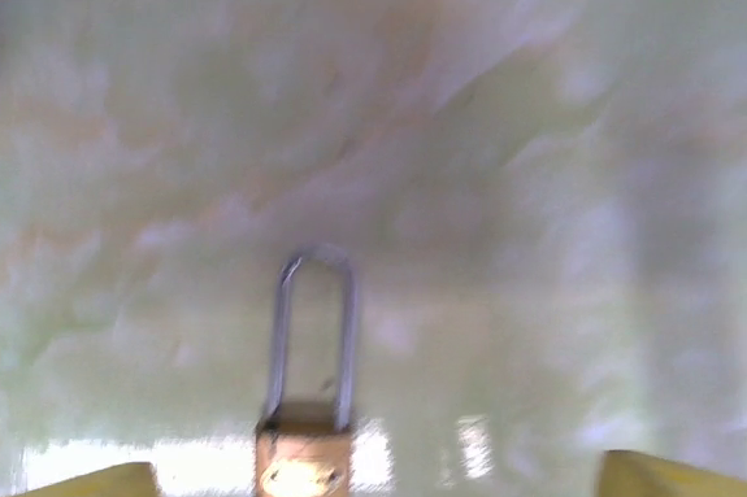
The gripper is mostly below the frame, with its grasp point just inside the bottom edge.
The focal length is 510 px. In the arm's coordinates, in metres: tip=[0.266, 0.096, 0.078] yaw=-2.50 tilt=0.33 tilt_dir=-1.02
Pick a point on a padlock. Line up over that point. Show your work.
Padlock: pixel (303, 450)
Where the gripper would land: (369, 378)
Error right in the image ~ -0.021 m
Error up in the image ~ -0.020 m
Image right, in the arm's axes = (cos(yaw), sin(yaw)) = (cos(-2.50), sin(-2.50)) = (-0.801, -0.598)
Image up, in the arm's axes = (-sin(yaw), cos(yaw)) = (0.598, -0.801)
Move = error right * image right + error up * image up = -0.021 * (-0.801, -0.598) + (-0.020) * (0.598, -0.801) = (0.005, 0.029) m
Goal = tip + move = (0.266, 0.096) + (0.005, 0.029) = (0.271, 0.125) m
Length of the move = sqrt(0.005**2 + 0.029**2) = 0.029 m
Already lined up (within 0.02 m)? 0.029 >= 0.02, so no
